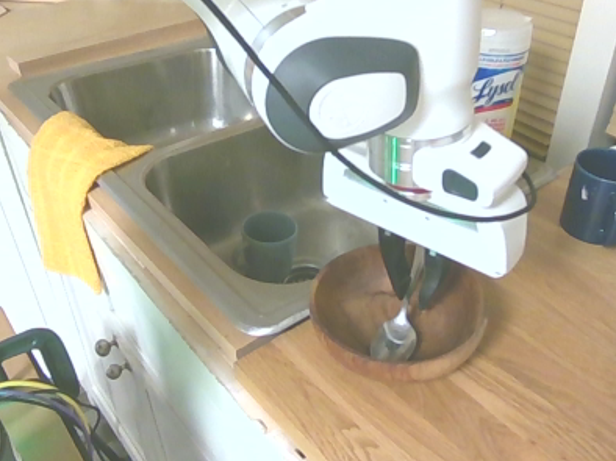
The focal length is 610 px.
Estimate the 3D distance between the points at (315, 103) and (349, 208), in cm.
21.0
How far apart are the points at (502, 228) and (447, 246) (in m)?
0.065
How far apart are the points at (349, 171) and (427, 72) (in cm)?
16.0
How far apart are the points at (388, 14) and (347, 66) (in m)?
0.048
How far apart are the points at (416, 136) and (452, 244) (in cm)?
11.1
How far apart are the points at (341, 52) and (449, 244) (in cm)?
21.0
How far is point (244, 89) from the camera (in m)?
0.454
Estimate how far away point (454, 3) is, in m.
0.408
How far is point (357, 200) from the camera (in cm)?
58.2
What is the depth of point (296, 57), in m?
0.390
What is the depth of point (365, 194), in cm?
57.0
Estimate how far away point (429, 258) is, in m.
0.566
